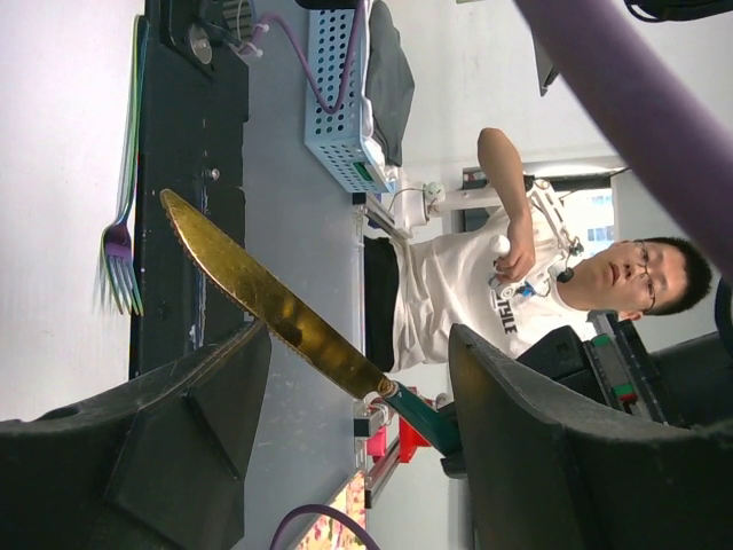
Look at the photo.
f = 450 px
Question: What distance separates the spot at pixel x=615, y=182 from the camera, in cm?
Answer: about 225.7cm

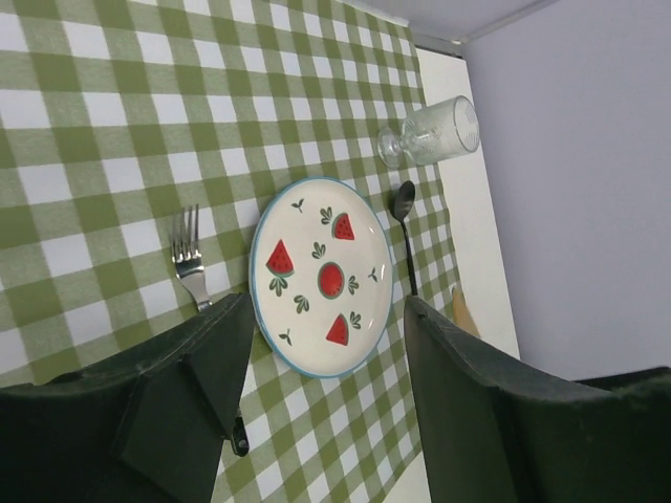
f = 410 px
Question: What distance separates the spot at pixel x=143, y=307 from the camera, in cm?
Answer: about 30.2cm

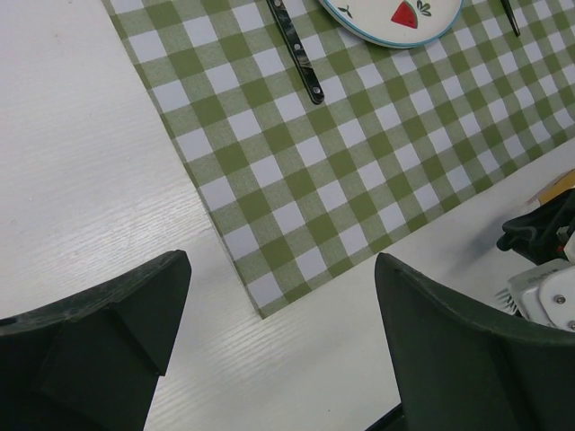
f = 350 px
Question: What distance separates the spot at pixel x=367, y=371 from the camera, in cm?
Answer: about 33.7cm

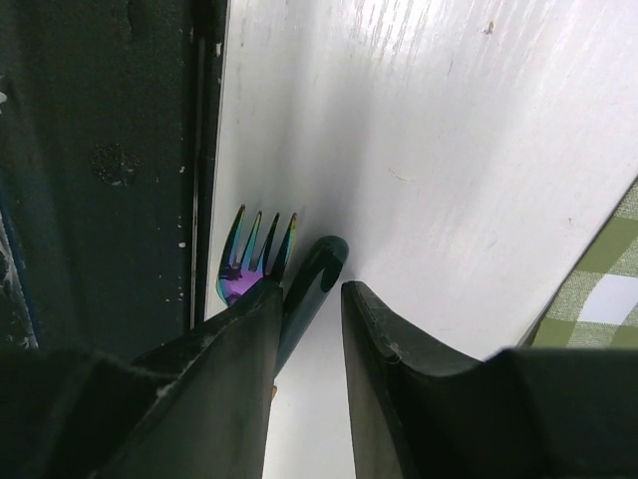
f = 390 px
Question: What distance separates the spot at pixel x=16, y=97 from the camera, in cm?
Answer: about 11.3cm

